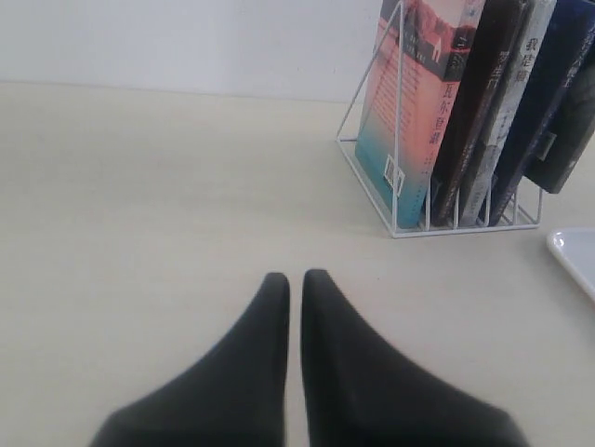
- What is the depth value of the blue cover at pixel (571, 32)? Report lengths in centimetres. Leave out the unit.
= 37.6
- pointing at the blue cover: required horizontal and vertical move
Report lengths in centimetres. Leave out the unit. Positive means left and up.
= [-22.2, 7.0]
